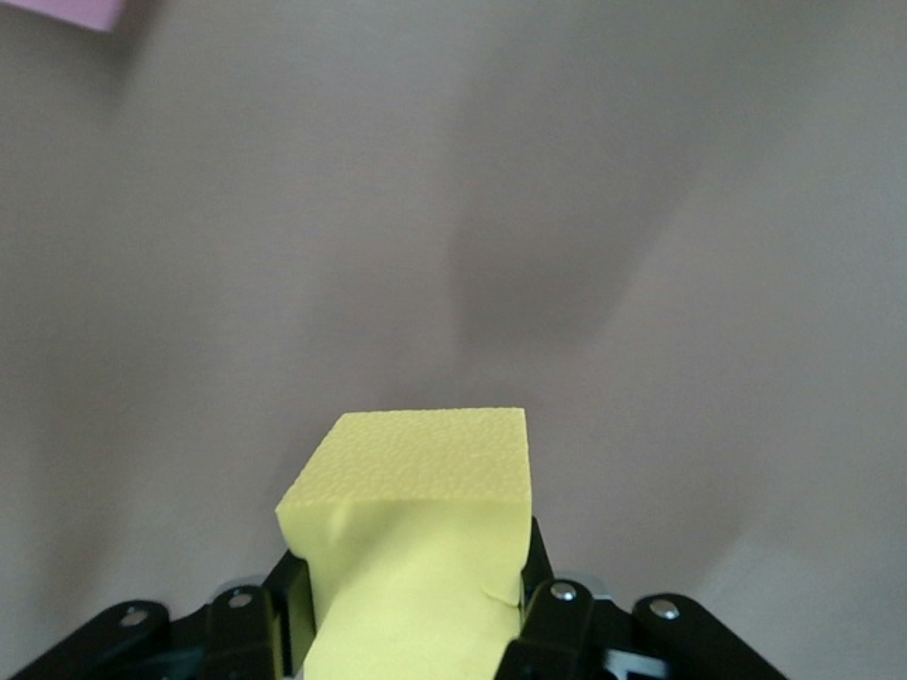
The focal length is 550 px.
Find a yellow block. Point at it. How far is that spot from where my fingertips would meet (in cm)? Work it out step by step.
Where the fingertips would meet: pixel (420, 541), depth ≈ 16.4 cm
Yellow block: pixel (407, 510), depth ≈ 11.9 cm
Forward = object depth − fingertip depth = 11.9 − 16.4 = -4.5 cm
Right of the fingertips ≈ 0.0 cm
Down from the fingertips ≈ -2.3 cm
Total distance = √(forward² + right² + down²) = √((-4.5)² + 0.0² + (-2.3)²) = 5.1 cm
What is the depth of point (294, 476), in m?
0.293
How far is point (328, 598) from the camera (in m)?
0.126
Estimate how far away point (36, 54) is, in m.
0.215
